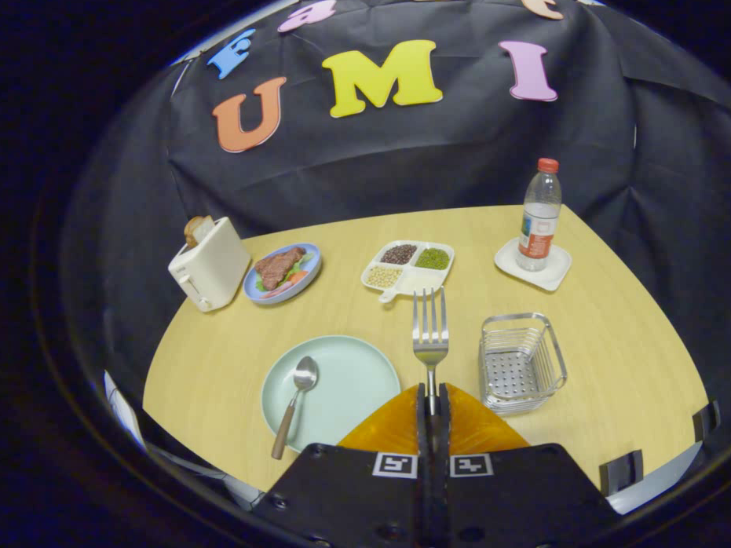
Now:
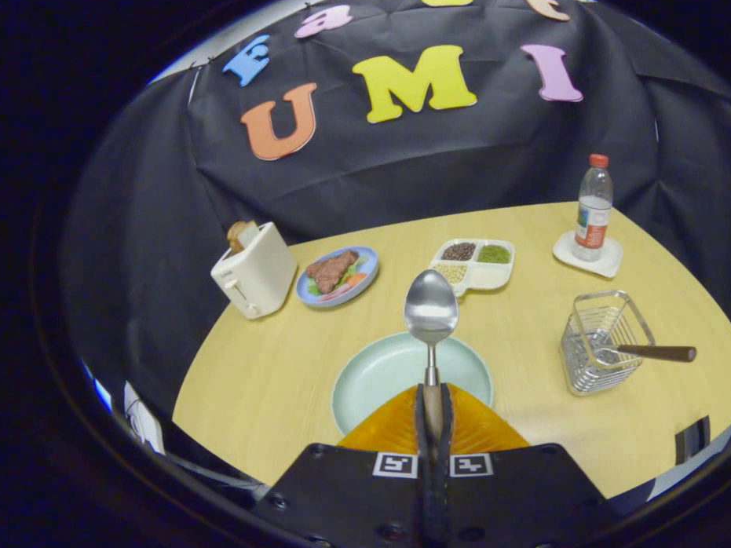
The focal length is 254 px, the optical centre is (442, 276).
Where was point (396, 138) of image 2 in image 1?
[358, 133]
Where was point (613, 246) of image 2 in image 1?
[562, 257]
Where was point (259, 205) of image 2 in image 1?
[222, 196]
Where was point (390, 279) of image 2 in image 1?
[330, 278]
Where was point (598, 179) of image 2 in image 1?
[545, 185]
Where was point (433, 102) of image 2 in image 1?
[398, 98]
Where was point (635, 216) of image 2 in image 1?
[597, 224]
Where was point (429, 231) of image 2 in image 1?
[377, 231]
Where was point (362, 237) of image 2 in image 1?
[313, 233]
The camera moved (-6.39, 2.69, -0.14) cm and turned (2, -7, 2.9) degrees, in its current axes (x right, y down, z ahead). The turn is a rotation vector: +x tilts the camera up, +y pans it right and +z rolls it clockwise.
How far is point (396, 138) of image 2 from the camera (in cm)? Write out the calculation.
Match in image 1: (358, 133)
Lens distortion: too large to triangulate
Estimated depth ≈ 66.9 cm
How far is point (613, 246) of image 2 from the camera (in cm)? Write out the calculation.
Match in image 1: (562, 257)
Lens distortion: too large to triangulate
Estimated depth ≈ 43.0 cm
